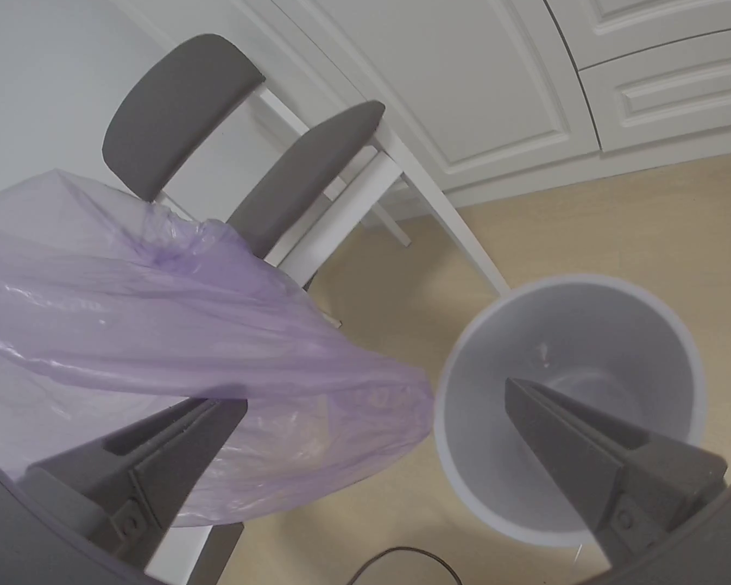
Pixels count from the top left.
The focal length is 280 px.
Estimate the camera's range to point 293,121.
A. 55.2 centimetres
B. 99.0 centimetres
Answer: A. 55.2 centimetres
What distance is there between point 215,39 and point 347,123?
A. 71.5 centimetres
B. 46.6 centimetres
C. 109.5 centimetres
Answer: B. 46.6 centimetres
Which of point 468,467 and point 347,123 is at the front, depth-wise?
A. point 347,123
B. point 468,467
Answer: B. point 468,467
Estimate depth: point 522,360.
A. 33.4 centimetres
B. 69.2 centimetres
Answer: A. 33.4 centimetres
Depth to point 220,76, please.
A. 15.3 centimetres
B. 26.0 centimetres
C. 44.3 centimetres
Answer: C. 44.3 centimetres
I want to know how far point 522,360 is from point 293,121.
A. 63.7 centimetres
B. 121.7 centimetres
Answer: A. 63.7 centimetres
